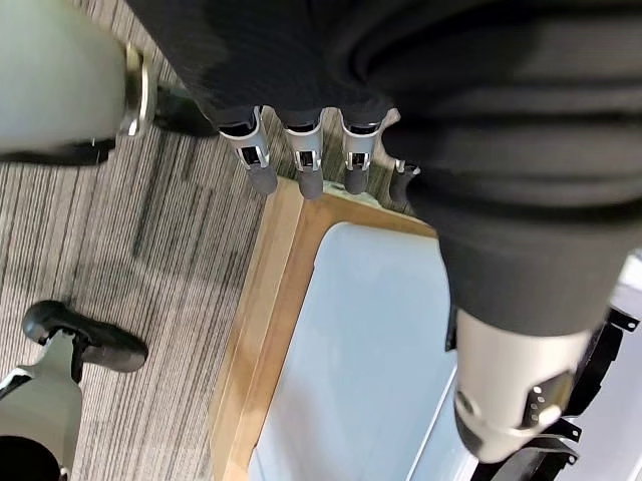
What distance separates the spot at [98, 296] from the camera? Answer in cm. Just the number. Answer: 55.5
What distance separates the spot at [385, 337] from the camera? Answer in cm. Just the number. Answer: 29.5
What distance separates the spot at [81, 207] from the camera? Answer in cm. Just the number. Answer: 51.8
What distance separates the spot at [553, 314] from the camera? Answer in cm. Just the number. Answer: 5.8
